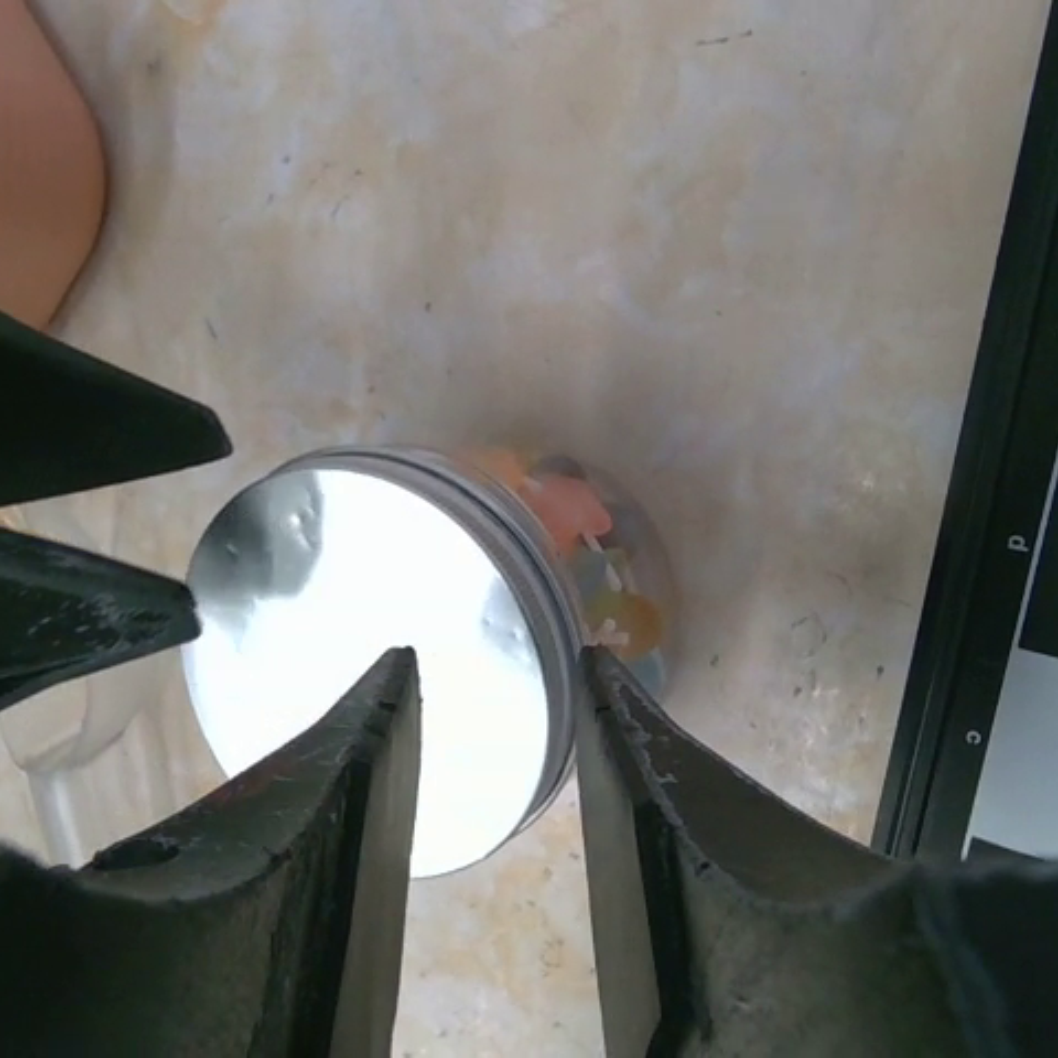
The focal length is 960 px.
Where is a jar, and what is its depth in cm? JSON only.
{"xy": [474, 556], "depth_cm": 16.1}
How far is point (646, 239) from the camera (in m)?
0.215
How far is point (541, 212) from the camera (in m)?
0.228
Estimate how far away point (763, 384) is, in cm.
20.4
